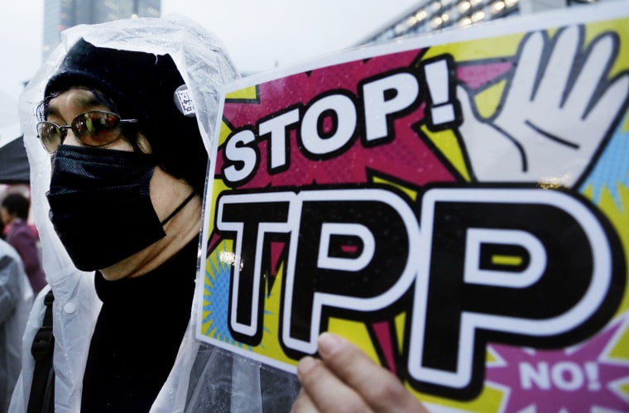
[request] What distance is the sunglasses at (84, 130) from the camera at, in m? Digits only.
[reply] 0.517
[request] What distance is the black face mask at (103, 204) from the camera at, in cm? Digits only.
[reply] 50.3
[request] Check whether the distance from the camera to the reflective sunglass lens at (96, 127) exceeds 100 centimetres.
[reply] No.
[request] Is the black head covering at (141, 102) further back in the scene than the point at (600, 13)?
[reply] Yes.
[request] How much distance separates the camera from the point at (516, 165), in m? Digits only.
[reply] 0.272
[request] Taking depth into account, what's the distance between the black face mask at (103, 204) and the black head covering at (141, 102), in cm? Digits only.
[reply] 13.4
